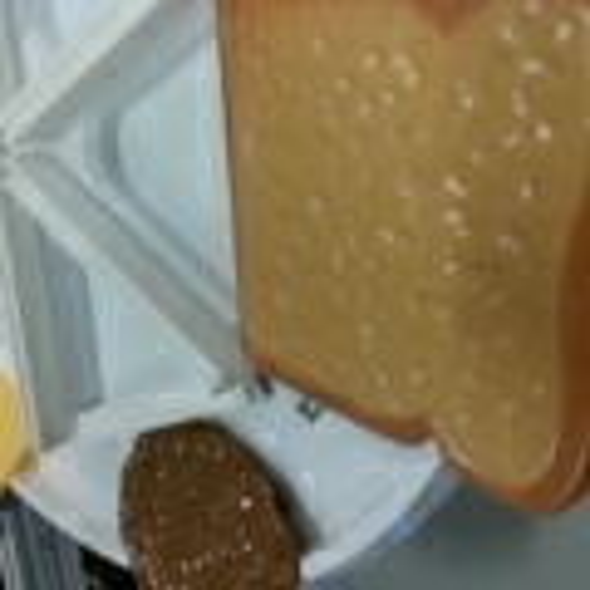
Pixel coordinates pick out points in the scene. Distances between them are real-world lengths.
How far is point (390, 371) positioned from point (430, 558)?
0.540 feet

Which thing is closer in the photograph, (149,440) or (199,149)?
(199,149)

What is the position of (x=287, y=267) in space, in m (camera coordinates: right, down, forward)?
(-0.006, -0.010, 0.144)

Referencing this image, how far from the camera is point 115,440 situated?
0.770 feet

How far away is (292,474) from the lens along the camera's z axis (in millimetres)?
189

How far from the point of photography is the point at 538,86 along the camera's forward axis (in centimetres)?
9.7

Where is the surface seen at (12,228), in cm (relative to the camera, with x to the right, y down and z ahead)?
(-8.0, -2.3, 19.6)

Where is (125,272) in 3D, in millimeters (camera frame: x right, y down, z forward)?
(-44, -10, 171)

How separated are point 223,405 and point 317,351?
4.7cm

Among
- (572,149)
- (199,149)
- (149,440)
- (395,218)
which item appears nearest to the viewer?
(572,149)

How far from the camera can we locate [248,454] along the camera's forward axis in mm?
194

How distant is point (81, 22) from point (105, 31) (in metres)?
0.029

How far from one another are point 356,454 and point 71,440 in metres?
0.102

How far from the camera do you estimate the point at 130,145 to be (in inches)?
7.24

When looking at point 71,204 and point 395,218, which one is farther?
point 71,204

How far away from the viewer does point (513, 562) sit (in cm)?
24.9

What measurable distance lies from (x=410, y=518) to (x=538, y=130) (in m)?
0.095

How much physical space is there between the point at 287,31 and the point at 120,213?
74 mm

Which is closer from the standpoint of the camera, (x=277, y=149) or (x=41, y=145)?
(x=277, y=149)

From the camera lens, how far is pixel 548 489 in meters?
0.113

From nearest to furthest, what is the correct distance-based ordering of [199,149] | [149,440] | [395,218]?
1. [395,218]
2. [199,149]
3. [149,440]

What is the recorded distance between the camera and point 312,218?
0.134 metres

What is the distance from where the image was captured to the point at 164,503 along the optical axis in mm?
216
